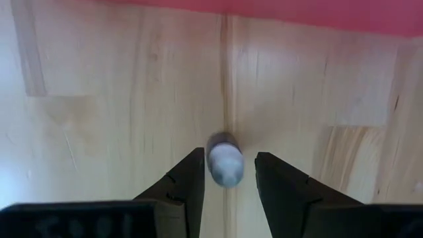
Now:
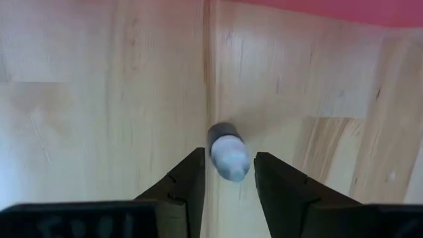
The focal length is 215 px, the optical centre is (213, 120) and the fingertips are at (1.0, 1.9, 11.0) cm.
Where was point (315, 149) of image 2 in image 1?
[333, 157]
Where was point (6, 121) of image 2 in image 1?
[41, 132]
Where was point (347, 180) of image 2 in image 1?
[369, 191]
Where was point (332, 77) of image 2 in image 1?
[347, 86]
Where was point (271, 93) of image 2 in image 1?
[286, 102]
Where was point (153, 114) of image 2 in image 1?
[173, 122]
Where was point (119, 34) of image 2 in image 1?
[143, 49]
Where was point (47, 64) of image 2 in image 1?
[79, 79]
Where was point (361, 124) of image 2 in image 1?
[380, 133]
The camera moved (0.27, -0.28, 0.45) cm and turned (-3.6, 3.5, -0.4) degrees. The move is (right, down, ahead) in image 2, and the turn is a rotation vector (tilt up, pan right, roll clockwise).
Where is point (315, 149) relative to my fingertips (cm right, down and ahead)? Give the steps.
Same point in image 1: (333, 157)
Lens distortion: small
With the camera's turn undone = (333, 157) rotated by (3.6, -3.5, 0.4) degrees = (315, 143)
Disparity in y = 143 - 149 = -6 px, too small to triangulate
Depth by eye ≈ 13.8 cm
Right of the camera = (x - centre x) * depth / focal length = (315 - 213) * 13.8 / 215 = 6.5 cm
Down from the camera = (y - centre y) * depth / focal length = (149 - 120) * 13.8 / 215 = 1.9 cm
Offset = (right, down, depth) - fingertips = (6.5, 1.9, 13.8) - (1.0, 1.9, 11.0) = (5.5, 0.0, 2.8) cm
Between the fingers? no
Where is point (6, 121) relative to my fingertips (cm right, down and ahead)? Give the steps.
Same point in image 1: (41, 132)
Lens distortion: small, but the shift is too small to rely on once the turn is undone
Depth by eye ≈ 11.9 cm
Right of the camera = (x - centre x) * depth / focal length = (6 - 213) * 11.9 / 215 = -11.5 cm
Down from the camera = (y - centre y) * depth / focal length = (121 - 120) * 11.9 / 215 = 0.1 cm
Offset = (right, down, depth) - fingertips = (-11.5, 0.1, 11.9) - (1.0, 1.9, 11.0) = (-12.5, -1.8, 0.9) cm
Between the fingers? no
